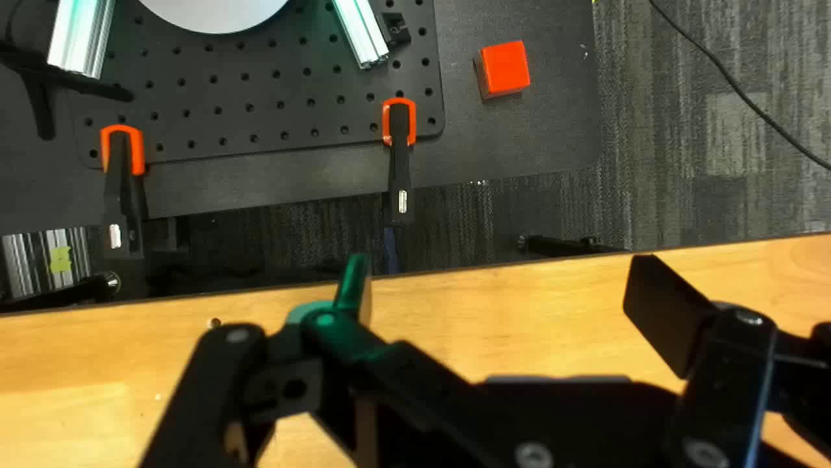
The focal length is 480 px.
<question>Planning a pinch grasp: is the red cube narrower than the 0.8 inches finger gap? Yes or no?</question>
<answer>No.</answer>
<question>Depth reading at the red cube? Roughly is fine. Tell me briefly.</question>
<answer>Estimated at 16 inches.</answer>
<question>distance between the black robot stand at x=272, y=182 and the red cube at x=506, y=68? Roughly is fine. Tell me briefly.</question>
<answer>Approximately 9 inches.</answer>
